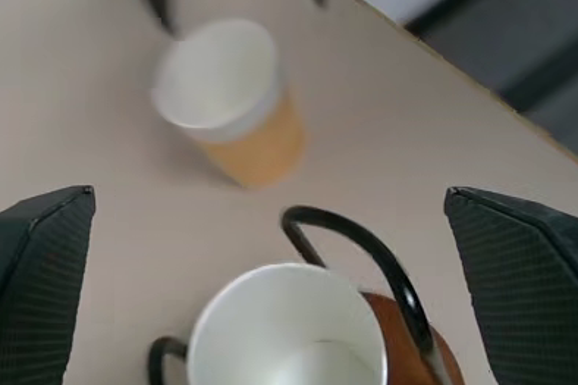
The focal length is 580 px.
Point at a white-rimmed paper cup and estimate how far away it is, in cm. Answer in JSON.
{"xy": [219, 88], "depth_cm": 30.8}
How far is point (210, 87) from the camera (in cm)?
31.1
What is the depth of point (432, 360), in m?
0.195
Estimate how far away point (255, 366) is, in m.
0.267
